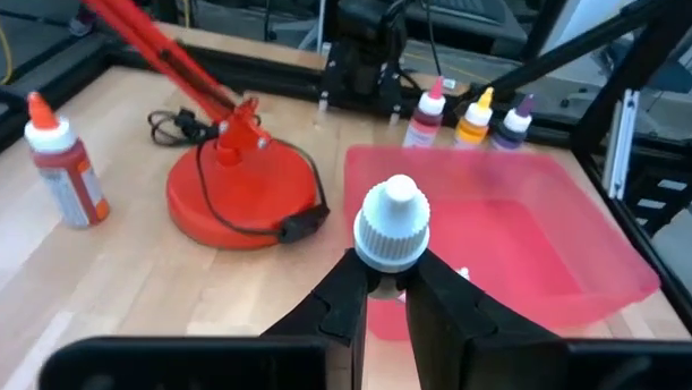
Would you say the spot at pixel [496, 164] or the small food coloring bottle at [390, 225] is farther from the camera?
spot at pixel [496, 164]
